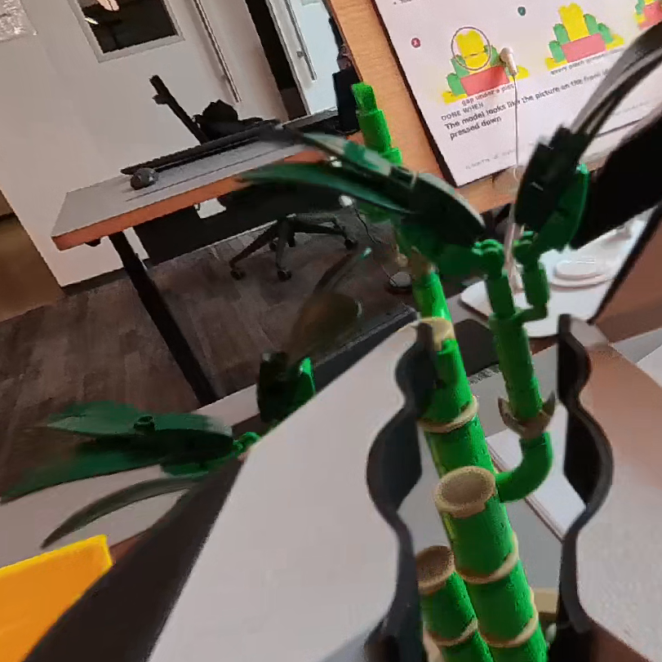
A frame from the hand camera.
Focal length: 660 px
measured depth of point (550, 82) - 0.480m
distance between point (550, 82) and point (178, 82) - 4.267m
point (595, 438) z-depth - 0.090m
point (646, 355) distance from lens - 0.446m
